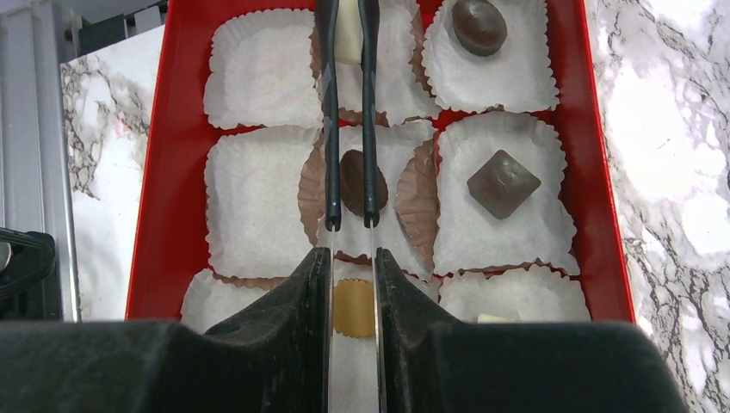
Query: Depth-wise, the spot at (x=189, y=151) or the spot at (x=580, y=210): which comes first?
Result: spot at (x=580, y=210)
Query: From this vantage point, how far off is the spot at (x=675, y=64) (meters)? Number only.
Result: 0.208
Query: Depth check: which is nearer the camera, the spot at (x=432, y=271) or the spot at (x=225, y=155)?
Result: spot at (x=432, y=271)
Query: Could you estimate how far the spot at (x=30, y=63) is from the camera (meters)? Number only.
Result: 0.283
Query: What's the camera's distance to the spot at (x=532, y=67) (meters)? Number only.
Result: 0.203
